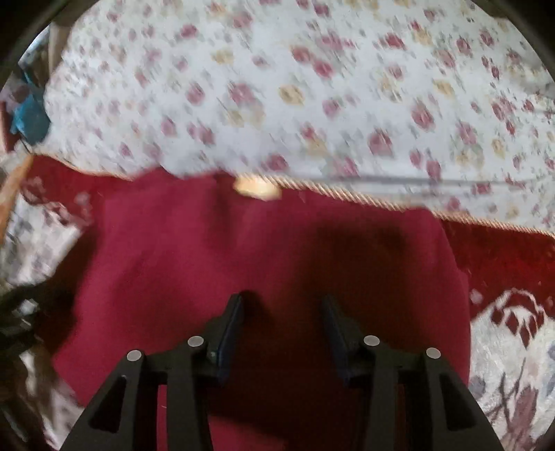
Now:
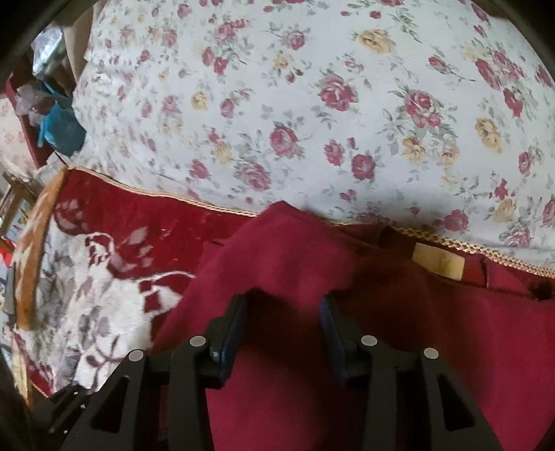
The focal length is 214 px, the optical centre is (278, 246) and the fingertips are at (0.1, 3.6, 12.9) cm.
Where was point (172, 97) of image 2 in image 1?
[116, 101]
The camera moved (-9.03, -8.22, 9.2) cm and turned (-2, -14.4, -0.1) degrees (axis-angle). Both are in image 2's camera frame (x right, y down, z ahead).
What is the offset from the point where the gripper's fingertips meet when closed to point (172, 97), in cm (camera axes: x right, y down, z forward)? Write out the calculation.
In image 1: (116, 101)
Lens distortion: too large to triangulate
Estimated depth ≈ 18.5 cm
Right of the camera ≈ -12.7 cm
Down from the camera ≈ -17.7 cm
Offset = (right, down, depth) - fingertips = (-12.7, -17.7, 18.5) - (0.1, 3.6, 12.9) = (-12.8, -21.3, 5.6) cm
Would the fingertips close on that exact spot? no
